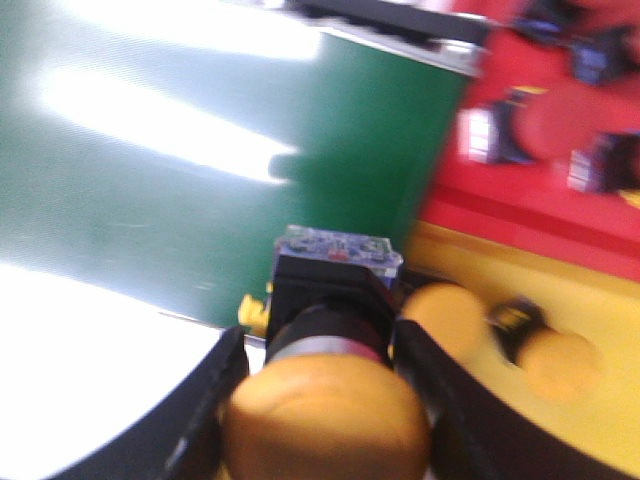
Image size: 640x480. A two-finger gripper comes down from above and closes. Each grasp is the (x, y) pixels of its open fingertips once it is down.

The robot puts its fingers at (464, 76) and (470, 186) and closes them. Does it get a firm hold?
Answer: No

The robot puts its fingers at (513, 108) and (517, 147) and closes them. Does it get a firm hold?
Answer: No

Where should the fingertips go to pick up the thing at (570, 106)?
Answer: [[528, 204], [536, 43]]

